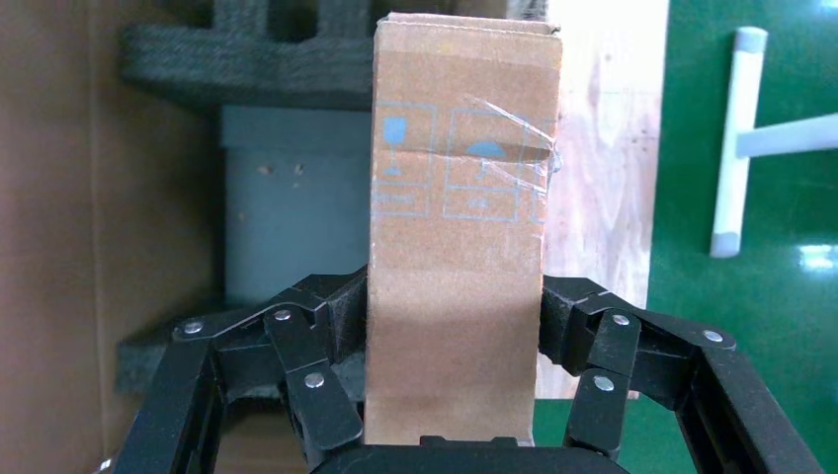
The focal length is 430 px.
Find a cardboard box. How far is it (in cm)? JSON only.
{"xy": [466, 69], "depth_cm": 11.6}
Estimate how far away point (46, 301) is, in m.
0.262
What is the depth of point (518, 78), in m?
0.117
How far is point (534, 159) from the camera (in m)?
0.120
